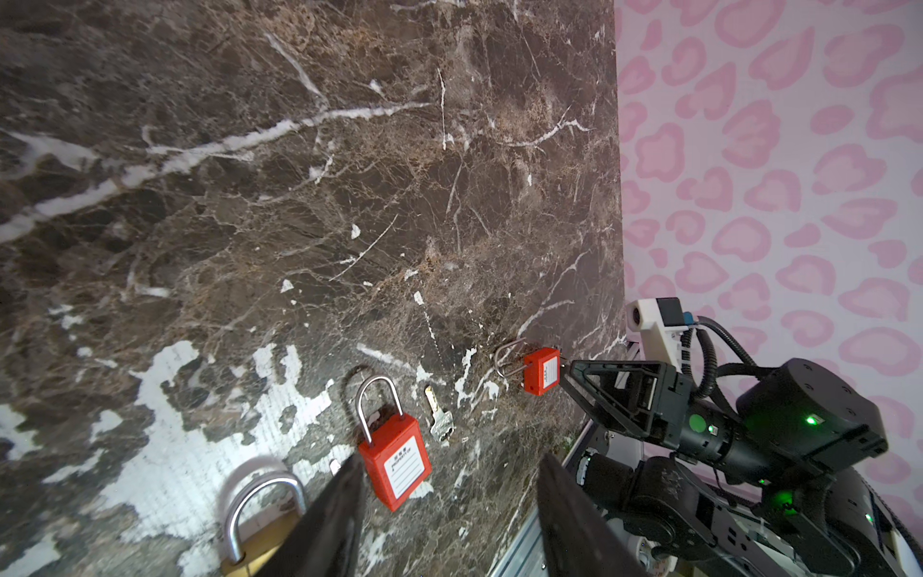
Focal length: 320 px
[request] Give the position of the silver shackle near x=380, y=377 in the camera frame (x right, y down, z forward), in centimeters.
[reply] (-4.6, 5.6, 21.5)
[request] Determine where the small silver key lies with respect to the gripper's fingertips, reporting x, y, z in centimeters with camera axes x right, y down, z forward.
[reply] (-0.3, 5.9, 18.1)
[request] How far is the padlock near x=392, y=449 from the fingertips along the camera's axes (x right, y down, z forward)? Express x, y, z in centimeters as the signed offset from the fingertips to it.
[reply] (-3.7, 4.9, 12.1)
